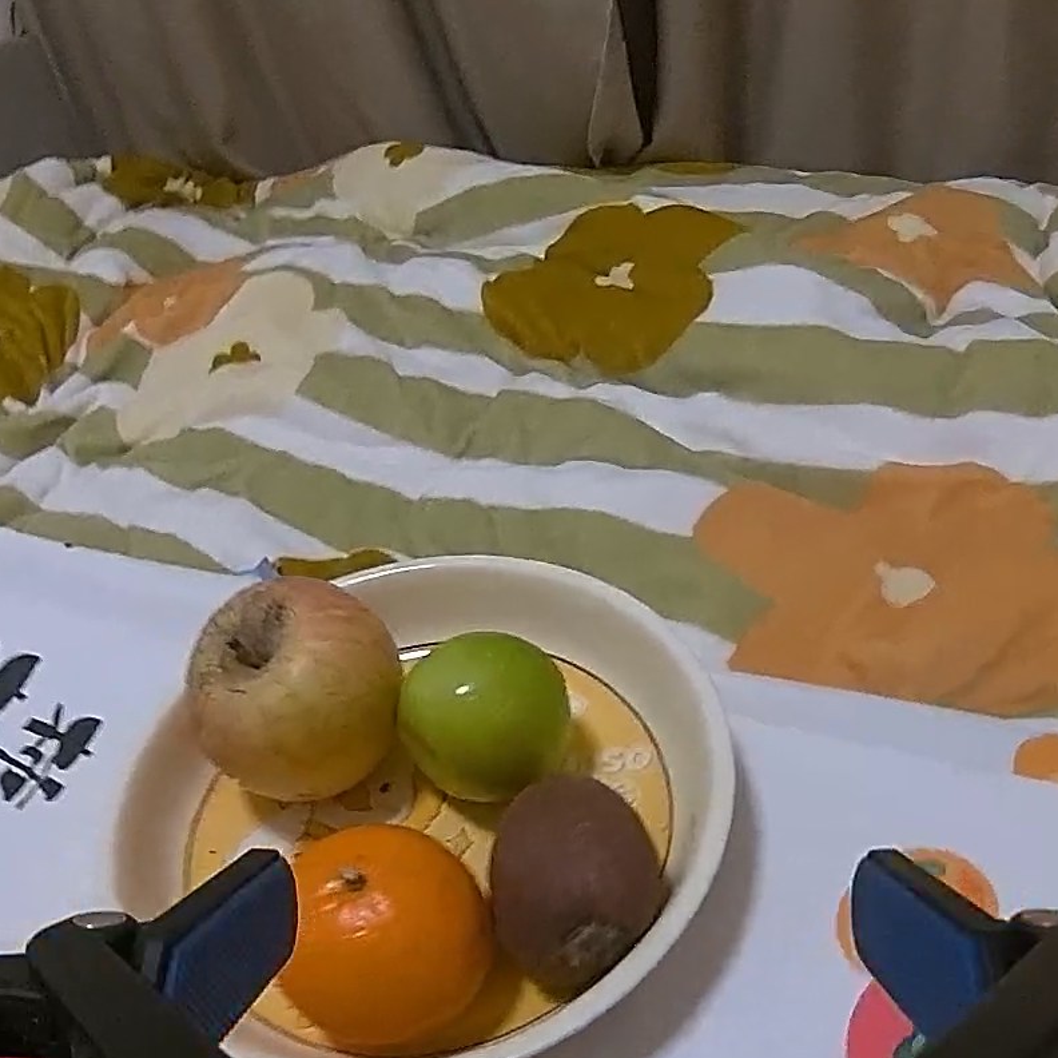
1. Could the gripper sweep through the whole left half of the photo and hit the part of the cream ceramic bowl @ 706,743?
no
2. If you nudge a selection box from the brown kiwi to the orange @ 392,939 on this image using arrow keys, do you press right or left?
left
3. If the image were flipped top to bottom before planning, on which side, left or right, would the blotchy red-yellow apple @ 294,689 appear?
left
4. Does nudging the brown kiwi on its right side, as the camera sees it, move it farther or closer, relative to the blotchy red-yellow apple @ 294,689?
closer
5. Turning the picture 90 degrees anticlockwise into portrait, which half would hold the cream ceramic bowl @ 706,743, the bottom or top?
top
